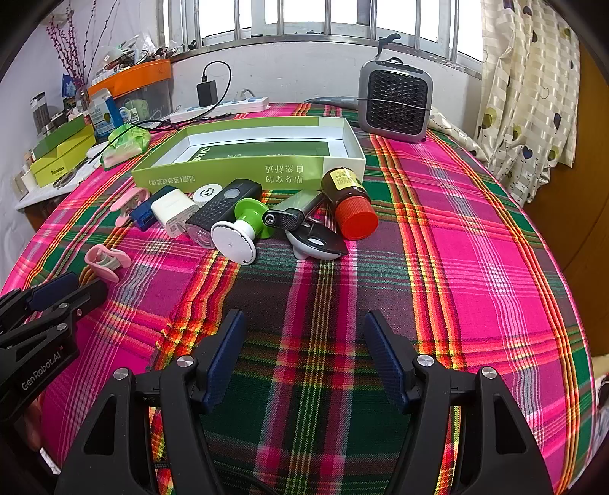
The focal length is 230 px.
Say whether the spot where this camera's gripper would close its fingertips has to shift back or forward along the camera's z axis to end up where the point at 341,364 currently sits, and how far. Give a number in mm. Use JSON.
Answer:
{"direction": "back", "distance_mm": 22}

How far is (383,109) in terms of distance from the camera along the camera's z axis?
0.951 feet

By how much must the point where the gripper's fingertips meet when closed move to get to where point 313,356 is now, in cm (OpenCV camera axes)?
(0.4, 1.4, -1.9)

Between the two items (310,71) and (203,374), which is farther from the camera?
(310,71)

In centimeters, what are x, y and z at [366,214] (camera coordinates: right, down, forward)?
(4.2, -2.7, 14.8)

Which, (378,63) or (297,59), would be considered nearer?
(378,63)

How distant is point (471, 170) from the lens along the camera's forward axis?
0.279m

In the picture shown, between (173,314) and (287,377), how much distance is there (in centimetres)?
7.8

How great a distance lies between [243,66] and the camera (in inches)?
21.15

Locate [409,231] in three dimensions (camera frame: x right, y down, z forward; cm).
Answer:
(8.5, -2.0, 17.4)

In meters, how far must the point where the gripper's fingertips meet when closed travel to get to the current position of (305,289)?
0.019

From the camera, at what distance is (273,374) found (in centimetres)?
10.3

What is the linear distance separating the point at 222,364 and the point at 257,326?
0.143 feet

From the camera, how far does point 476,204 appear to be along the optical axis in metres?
0.208

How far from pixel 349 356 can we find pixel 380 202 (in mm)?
141

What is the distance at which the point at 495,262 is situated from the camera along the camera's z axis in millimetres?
151

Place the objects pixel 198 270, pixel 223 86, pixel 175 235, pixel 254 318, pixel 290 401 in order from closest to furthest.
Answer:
pixel 290 401 → pixel 254 318 → pixel 198 270 → pixel 175 235 → pixel 223 86

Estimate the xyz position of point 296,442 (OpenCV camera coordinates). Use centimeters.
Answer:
(-0.3, 8.3, 8.0)

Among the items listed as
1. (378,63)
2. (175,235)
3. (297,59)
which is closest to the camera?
(175,235)

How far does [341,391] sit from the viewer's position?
0.319 ft

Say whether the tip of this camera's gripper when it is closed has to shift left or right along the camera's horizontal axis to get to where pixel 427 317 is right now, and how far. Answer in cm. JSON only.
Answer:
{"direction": "right", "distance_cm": 7.3}

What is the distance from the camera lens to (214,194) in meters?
0.177

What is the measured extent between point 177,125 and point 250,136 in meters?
0.293

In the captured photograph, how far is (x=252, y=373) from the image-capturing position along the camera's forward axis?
0.340 feet

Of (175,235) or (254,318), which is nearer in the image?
(254,318)

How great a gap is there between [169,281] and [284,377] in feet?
0.326

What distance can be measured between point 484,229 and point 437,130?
38.0 centimetres
